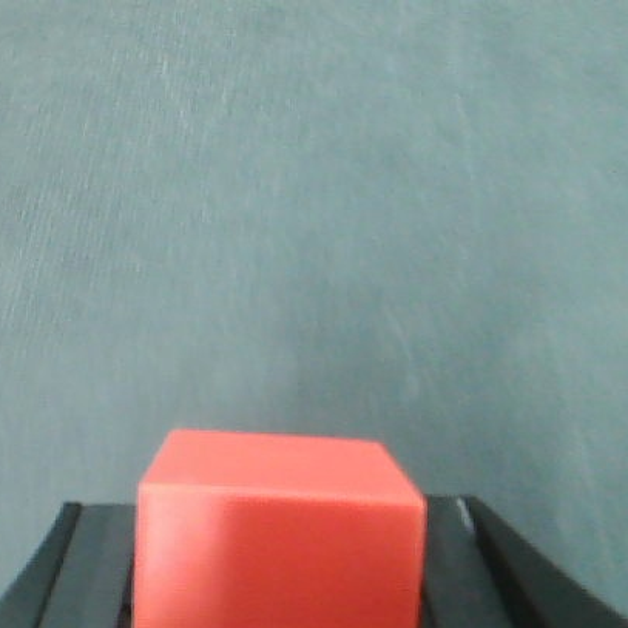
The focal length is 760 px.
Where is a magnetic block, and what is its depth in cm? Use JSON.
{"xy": [280, 554], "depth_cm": 8.9}
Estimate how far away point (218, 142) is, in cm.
29.3
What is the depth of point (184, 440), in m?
0.111
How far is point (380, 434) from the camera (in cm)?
25.9
